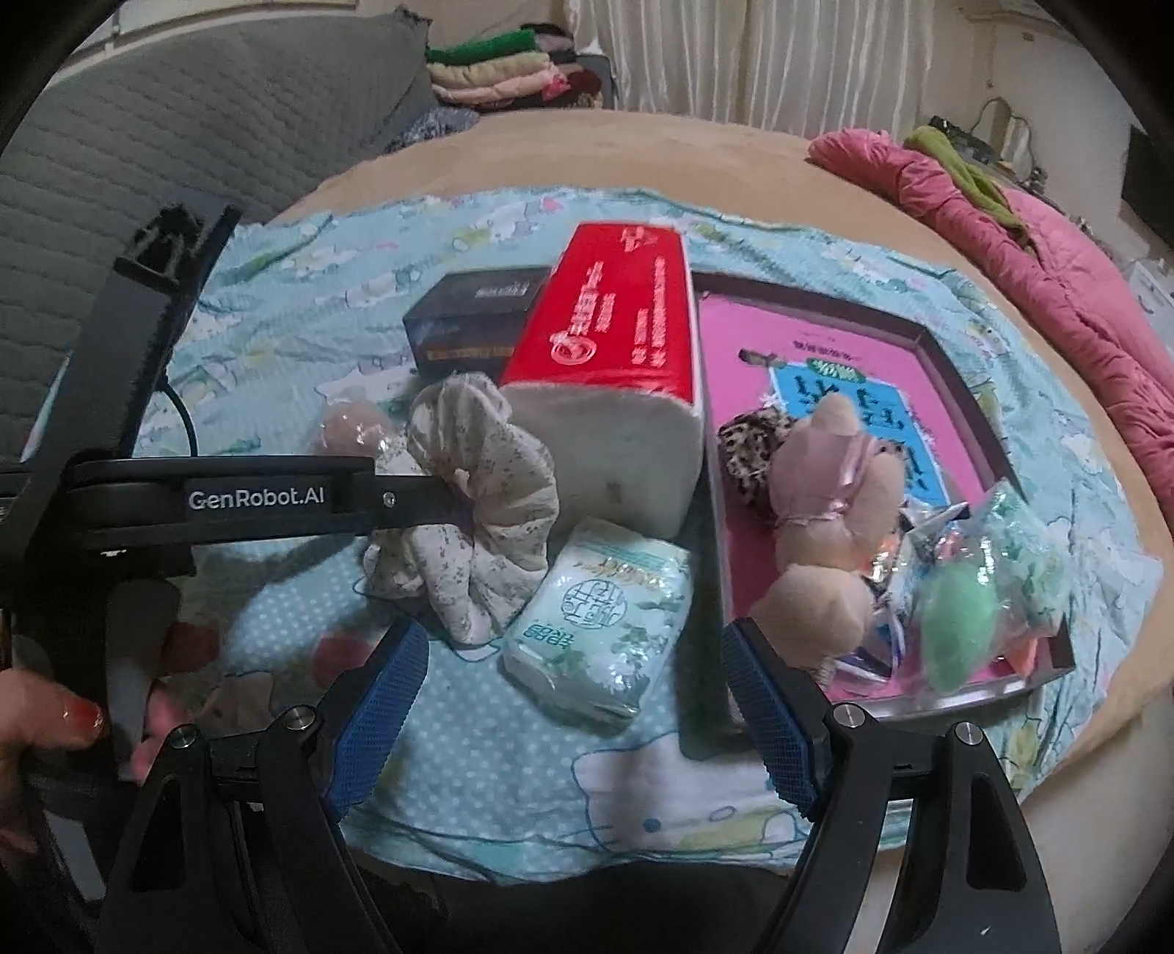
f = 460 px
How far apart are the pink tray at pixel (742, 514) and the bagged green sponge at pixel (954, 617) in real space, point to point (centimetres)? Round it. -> 11 cm
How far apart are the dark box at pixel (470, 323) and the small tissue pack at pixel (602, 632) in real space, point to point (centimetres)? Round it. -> 17 cm
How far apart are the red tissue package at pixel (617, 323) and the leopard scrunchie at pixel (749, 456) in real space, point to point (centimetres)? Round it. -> 9 cm
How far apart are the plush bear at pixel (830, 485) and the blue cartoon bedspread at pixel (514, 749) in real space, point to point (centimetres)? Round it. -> 15 cm
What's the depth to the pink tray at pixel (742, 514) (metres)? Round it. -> 0.21 m
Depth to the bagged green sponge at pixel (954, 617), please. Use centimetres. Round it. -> 14 cm
